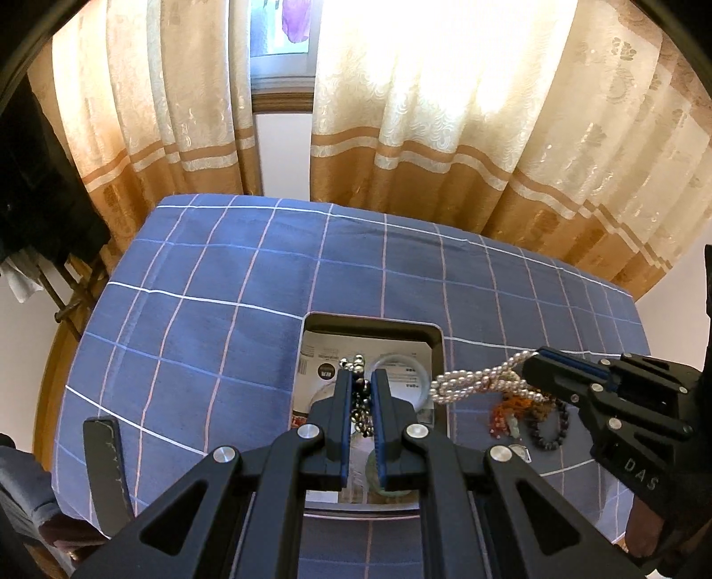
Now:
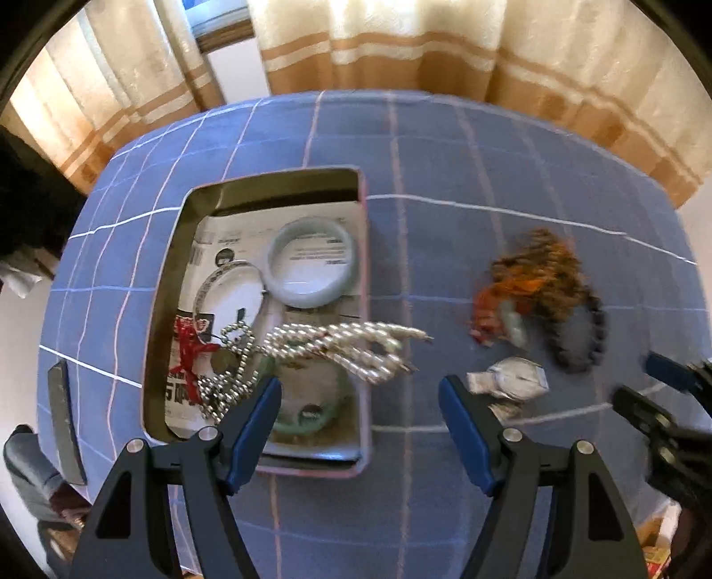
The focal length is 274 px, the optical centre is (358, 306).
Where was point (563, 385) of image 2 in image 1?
[540, 458]
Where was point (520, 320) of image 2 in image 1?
[517, 422]
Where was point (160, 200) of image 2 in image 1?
[245, 293]
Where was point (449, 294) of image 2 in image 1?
[478, 408]
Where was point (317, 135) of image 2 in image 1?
[389, 269]
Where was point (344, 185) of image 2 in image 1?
[423, 333]
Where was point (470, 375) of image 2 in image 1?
hidden
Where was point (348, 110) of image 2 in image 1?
[410, 246]
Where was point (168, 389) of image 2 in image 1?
hidden
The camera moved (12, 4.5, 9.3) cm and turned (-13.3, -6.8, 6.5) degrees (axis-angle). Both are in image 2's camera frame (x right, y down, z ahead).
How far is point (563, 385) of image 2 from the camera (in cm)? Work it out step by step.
Same point in image 1: (540, 458)
Lens distortion: too large to triangulate
Depth ≈ 16.8 cm
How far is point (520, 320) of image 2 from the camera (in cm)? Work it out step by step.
Same point in image 1: (517, 422)
Lens distortion: too large to triangulate
Depth ≈ 18.1 cm
